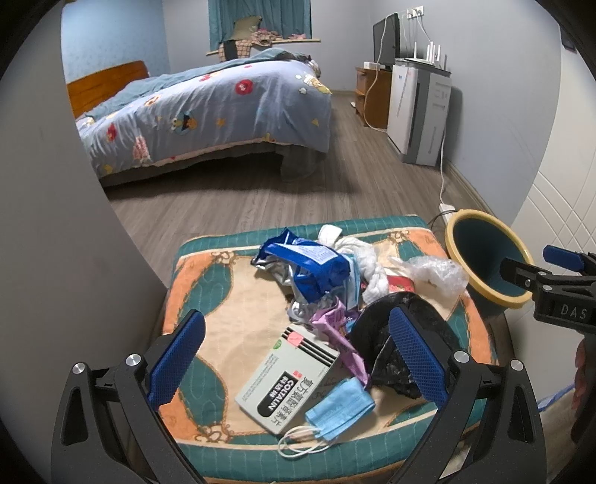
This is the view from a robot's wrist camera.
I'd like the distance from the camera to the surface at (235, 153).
0.959 meters

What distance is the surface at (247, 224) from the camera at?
0.836 meters

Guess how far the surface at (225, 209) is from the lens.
0.905 meters

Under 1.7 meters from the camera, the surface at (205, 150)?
Yes

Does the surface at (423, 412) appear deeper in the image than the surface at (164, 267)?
No

